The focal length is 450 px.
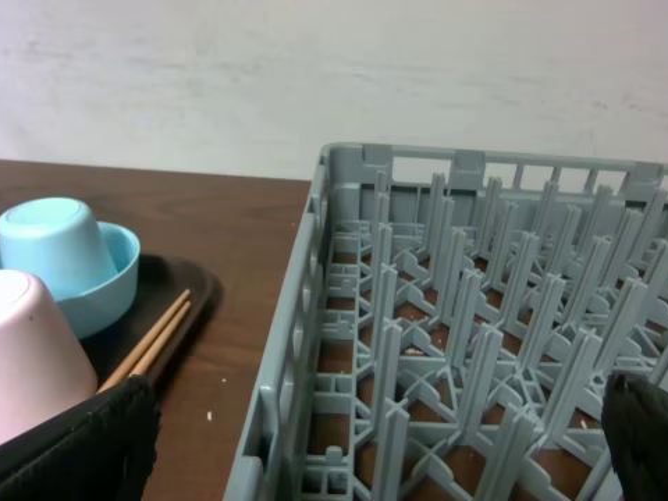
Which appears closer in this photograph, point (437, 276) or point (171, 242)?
point (437, 276)

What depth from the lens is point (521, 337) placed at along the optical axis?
1.114ft

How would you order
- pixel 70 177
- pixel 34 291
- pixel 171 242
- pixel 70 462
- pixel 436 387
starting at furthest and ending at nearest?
pixel 70 177 → pixel 171 242 → pixel 436 387 → pixel 34 291 → pixel 70 462

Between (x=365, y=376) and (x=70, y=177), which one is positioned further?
(x=70, y=177)

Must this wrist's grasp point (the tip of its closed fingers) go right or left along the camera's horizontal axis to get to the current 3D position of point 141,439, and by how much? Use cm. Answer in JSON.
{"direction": "left", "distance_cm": 4.6}

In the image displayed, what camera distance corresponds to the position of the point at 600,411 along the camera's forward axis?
0.885 ft

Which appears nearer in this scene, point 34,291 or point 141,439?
point 141,439

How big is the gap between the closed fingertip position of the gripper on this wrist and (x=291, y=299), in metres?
0.136

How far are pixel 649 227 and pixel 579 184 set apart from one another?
0.087 metres

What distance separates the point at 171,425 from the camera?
282 millimetres

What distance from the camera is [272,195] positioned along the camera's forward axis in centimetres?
55.9

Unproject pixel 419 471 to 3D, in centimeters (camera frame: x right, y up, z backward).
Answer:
(4.5, -11.6, -23.4)

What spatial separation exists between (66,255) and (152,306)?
75 mm

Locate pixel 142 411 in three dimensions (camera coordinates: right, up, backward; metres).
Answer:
(-0.038, -0.032, -0.094)

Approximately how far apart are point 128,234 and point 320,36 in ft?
0.990

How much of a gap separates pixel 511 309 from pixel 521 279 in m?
0.027

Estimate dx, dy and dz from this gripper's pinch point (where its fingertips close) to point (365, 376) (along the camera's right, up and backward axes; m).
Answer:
(0.014, -0.049, -0.204)

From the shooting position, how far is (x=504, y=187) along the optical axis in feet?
1.531

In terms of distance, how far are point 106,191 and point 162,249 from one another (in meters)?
0.163

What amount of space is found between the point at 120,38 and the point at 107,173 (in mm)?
165

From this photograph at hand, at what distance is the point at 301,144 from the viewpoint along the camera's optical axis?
57.2 cm

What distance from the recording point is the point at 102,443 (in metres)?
0.081

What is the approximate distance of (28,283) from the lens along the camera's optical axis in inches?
10.22

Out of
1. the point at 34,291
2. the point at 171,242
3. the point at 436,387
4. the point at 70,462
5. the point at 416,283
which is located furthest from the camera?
the point at 171,242

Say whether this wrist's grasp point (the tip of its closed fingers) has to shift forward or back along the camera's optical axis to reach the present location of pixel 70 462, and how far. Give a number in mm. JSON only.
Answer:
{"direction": "back", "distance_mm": 21}

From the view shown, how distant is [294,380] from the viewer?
0.209 m

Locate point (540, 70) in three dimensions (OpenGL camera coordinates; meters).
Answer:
(0.235, 0.205, -0.492)
